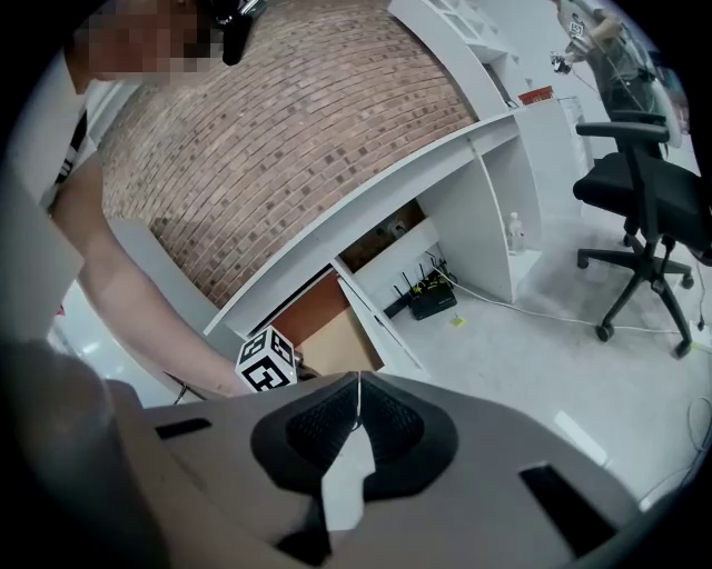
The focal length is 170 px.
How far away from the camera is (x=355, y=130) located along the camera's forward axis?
70.9 cm

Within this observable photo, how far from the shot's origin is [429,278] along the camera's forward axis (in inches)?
41.08

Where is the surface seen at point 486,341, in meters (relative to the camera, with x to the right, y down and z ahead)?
(0.561, 0.244, 0.618)

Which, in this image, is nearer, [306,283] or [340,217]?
[340,217]

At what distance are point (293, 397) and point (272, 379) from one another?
0.572 ft

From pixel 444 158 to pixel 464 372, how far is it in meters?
0.764

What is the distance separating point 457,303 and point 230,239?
1.276m

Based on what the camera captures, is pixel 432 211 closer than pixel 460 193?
No

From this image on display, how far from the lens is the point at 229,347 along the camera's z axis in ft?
2.257

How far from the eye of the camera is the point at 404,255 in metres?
0.886

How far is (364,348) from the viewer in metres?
0.381

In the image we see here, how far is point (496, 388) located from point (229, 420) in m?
0.772

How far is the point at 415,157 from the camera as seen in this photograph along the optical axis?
0.273 metres

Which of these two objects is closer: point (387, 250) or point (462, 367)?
point (462, 367)

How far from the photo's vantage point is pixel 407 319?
1.003m

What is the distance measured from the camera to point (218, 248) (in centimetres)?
73.7

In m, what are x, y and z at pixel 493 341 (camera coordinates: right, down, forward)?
(0.582, 0.241, 0.598)
